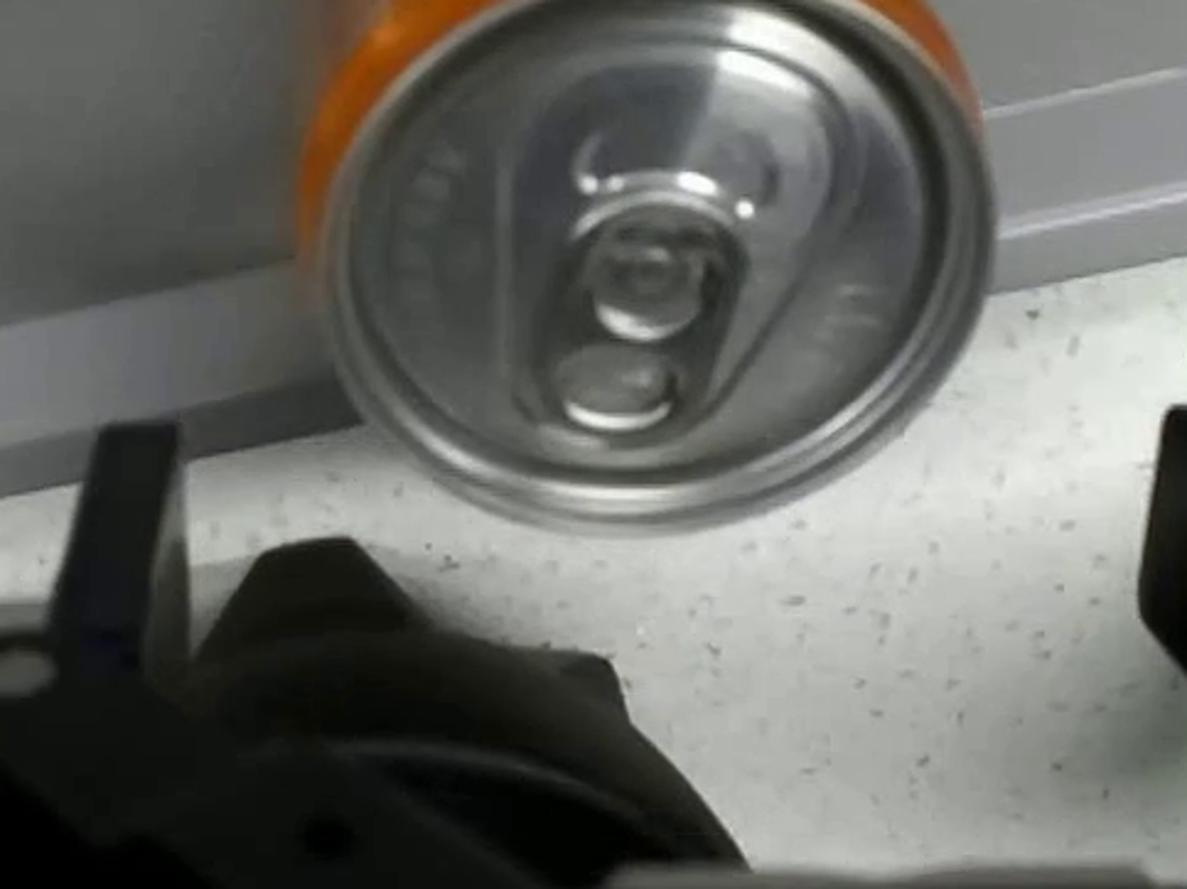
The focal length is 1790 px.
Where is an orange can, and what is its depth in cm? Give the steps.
Location: (647, 178)
Edges: (321, 60), (973, 100)
Apparent span = sqrt((973 - 321)^2 + (100 - 60)^2) = 653 px
True span: about 5.1 cm
Distance from the camera = focal length * true span / apparent span = 1790 * 5.1 / 653 = 14.0 cm
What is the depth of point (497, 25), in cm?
13.5
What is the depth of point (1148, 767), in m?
0.322
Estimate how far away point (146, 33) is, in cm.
24.5
